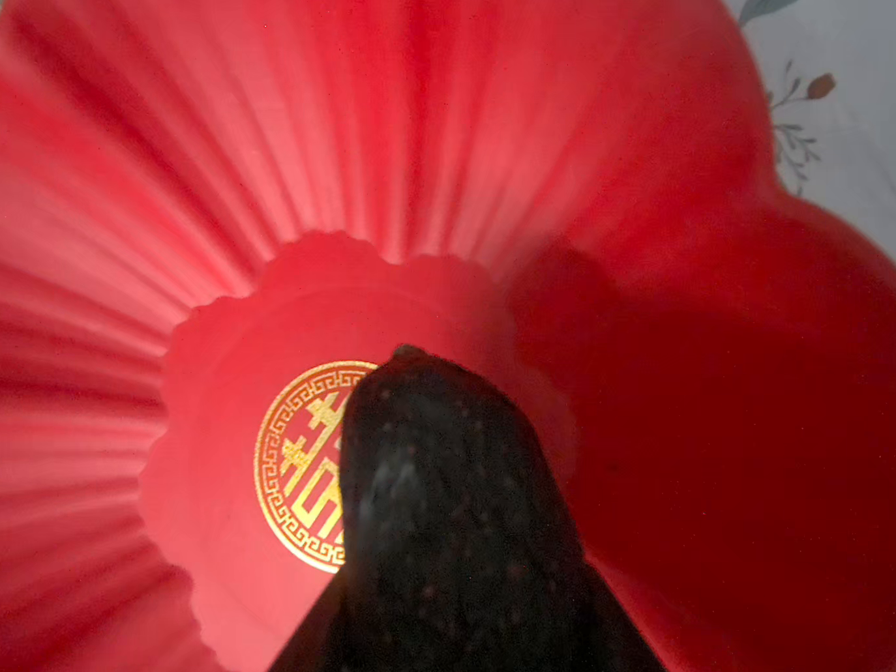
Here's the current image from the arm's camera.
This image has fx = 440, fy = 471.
<question>If a visual-servo error is the gold emblem at [301, 463]'s pixel position minus the avocado at [448, 499]'s, does the x part of that error point right or left?</question>
<answer>left</answer>
<question>From the camera's view, which side of the avocado at [448, 499] faces away from the gold emblem at [301, 463], left or right, so a sideways reach there won't hit the gold emblem at [301, 463]?</question>
<answer>right</answer>
